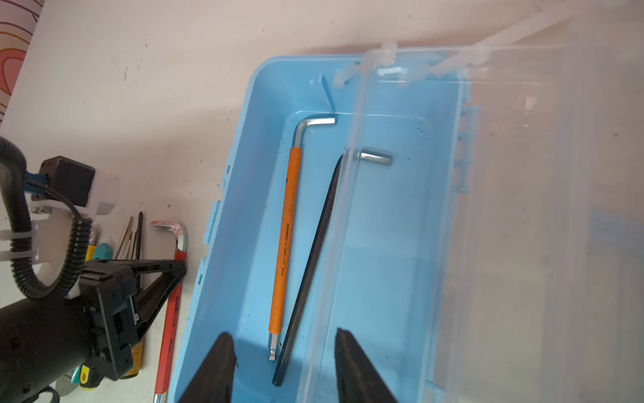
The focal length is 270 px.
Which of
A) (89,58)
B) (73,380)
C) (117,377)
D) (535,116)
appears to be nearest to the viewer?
(117,377)

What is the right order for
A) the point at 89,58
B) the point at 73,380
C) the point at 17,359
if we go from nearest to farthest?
the point at 17,359, the point at 73,380, the point at 89,58

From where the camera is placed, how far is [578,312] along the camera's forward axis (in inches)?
8.20

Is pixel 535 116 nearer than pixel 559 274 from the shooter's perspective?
No

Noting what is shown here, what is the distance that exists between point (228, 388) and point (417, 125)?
0.23 meters

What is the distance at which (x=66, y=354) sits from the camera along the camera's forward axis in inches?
6.31

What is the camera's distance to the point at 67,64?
0.41 metres

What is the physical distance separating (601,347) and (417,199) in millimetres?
132

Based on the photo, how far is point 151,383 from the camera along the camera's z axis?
0.26m

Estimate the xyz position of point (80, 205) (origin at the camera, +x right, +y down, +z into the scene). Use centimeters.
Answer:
(-17.8, 0.3, 17.7)

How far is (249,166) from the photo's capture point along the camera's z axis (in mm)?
228

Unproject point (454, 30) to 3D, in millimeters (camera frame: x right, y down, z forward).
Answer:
(117, -146, 264)

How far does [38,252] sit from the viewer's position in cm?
16.2

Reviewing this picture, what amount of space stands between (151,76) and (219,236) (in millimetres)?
289

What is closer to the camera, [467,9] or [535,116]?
[535,116]

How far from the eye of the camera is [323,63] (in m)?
0.21

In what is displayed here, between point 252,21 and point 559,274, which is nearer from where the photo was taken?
point 559,274

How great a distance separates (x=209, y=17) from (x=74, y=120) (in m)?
0.26

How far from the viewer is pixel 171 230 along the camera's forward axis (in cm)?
29.0

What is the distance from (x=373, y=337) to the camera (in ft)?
0.75

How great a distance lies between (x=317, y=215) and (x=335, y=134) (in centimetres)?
7.6

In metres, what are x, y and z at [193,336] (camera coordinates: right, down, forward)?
(-0.094, 0.092, 0.191)

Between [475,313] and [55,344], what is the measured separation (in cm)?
28.5
